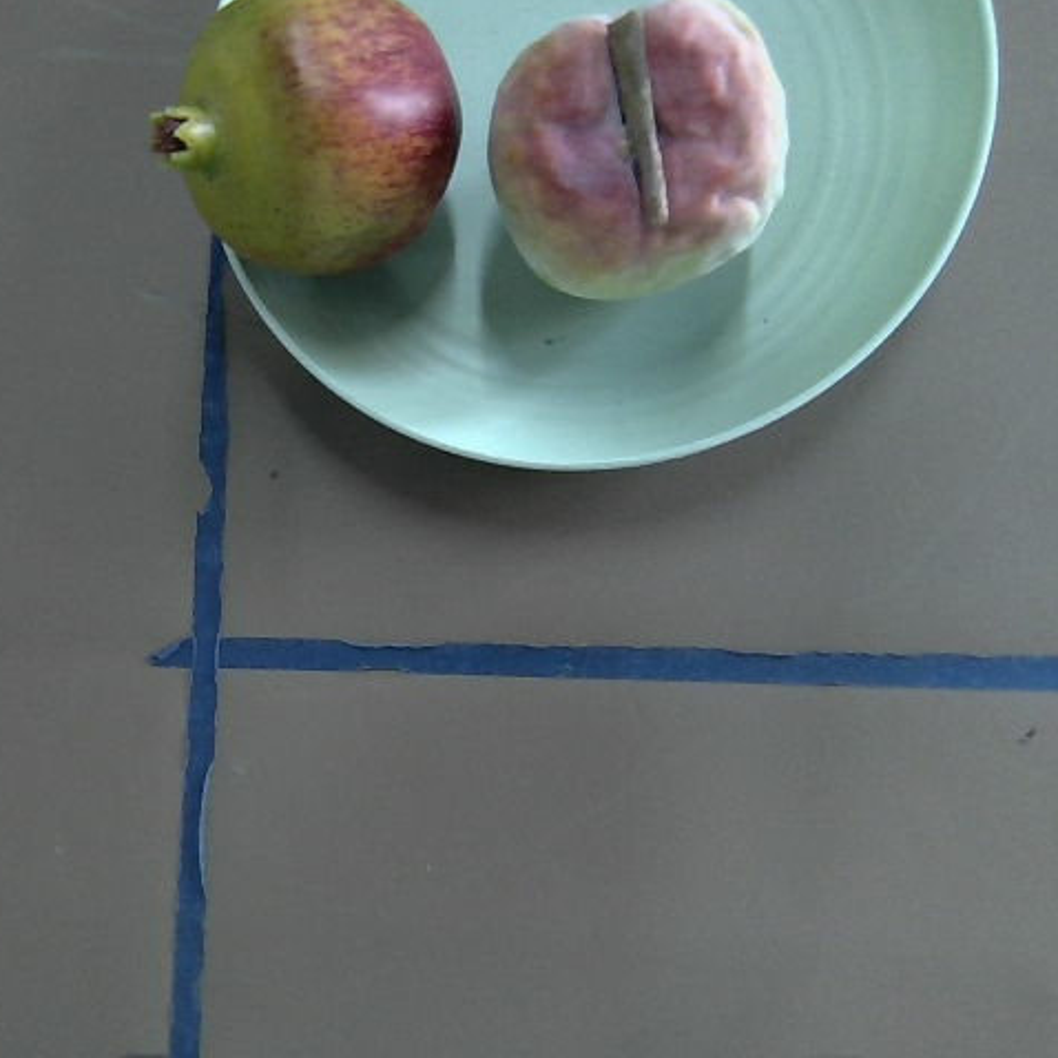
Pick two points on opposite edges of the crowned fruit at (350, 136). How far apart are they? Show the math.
Actual size: about 8.1 cm
Endpoints: (151, 136), (459, 136)
Size in pixels = 459 - 151 = 308 px
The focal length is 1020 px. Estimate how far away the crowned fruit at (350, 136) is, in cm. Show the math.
Distance from the camera = focal length * actual size / size in pixels = 1020 * 8.1 / 308 = 26.8 cm
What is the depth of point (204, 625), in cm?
33.2
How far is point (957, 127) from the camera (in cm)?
28.5
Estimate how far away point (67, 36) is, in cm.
36.1
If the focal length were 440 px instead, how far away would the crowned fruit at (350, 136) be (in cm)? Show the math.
Distance from the camera = focal length * actual size / size in pixels = 440 * 8.1 / 308 = 11.6 cm
